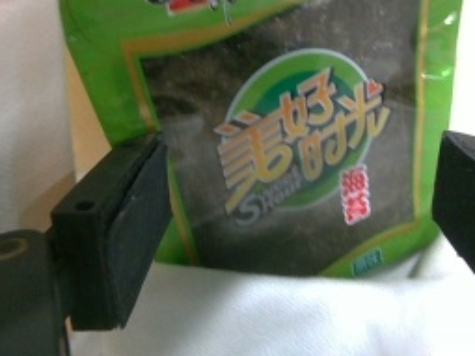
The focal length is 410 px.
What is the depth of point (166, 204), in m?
0.093
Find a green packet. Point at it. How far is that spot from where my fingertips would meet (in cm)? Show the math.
Where the fingertips would meet: pixel (297, 159), depth ≈ 11.4 cm
Green packet: pixel (261, 28), depth ≈ 10.9 cm
Forward = object depth - fingertip depth = 10.9 - 11.4 = -0.5 cm
Right of the fingertips ≈ -1.0 cm
Down from the fingertips ≈ -3.5 cm
Total distance = sqrt(forward^2 + right^2 + down^2) = sqrt((-0.5)^2 + (-1.0)^2 + (-3.5)^2) = 3.7 cm
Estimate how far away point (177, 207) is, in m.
0.110
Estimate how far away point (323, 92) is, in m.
0.123
